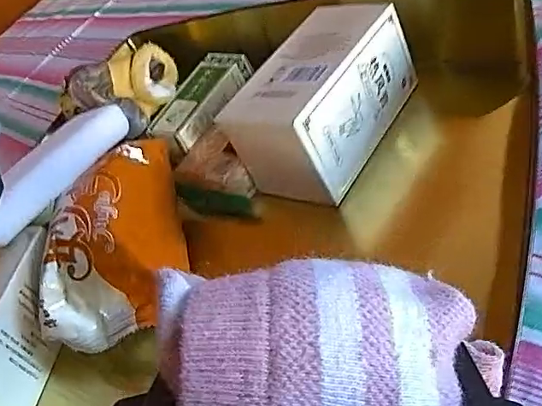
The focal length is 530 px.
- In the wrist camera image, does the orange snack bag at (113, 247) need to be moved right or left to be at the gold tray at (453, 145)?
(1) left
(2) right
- 2
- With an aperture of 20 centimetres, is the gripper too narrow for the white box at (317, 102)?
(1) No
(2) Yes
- 1
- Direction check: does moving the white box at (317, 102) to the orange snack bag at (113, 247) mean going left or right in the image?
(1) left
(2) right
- 1
